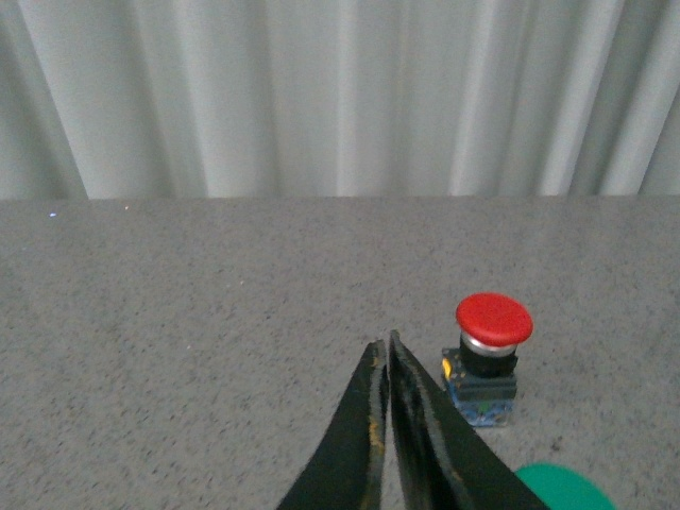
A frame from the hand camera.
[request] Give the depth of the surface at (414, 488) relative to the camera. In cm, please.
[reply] 7.5 centimeters
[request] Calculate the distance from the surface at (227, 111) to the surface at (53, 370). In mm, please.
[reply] 315 millimeters
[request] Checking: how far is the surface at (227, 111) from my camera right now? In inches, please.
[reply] 18.7 inches
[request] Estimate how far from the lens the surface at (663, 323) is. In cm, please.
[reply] 33.0 centimeters
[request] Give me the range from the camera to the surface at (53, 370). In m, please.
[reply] 0.288 meters
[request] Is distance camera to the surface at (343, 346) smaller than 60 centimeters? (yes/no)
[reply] yes
